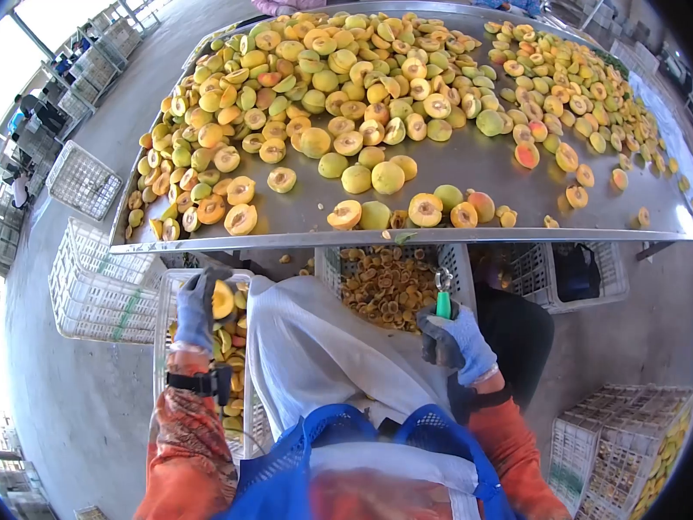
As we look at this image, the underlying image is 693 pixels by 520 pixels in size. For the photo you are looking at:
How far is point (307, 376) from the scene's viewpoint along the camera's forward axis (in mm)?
406

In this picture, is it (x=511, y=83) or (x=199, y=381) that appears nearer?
(x=199, y=381)

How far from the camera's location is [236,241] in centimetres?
45.6

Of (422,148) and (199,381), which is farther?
(422,148)

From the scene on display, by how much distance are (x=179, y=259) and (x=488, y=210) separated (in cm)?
114.6

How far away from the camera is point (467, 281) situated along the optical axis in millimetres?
563

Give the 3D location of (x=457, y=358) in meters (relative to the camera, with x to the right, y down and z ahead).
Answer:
(0.151, 0.132, 0.320)

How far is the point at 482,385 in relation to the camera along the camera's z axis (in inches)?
11.72

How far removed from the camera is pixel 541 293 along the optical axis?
59.1cm

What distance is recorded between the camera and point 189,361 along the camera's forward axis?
29.8 cm

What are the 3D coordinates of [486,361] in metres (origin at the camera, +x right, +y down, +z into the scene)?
(0.187, 0.134, 0.301)

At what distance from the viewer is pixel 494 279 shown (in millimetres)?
795

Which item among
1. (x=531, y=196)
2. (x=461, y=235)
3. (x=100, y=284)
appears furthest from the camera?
(x=100, y=284)

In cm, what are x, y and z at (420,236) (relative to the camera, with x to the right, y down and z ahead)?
(11.7, -3.7, 40.8)

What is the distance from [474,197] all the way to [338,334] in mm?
345

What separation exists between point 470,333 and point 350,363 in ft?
0.662

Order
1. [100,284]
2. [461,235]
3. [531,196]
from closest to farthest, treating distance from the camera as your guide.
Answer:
[461,235] → [531,196] → [100,284]

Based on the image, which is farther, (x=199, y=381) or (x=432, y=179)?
(x=432, y=179)

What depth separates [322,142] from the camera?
0.510 metres

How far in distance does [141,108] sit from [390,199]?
107.47 inches

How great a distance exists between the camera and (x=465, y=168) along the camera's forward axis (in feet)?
1.629

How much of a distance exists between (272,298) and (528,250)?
72.1 cm

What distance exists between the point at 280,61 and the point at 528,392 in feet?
2.891
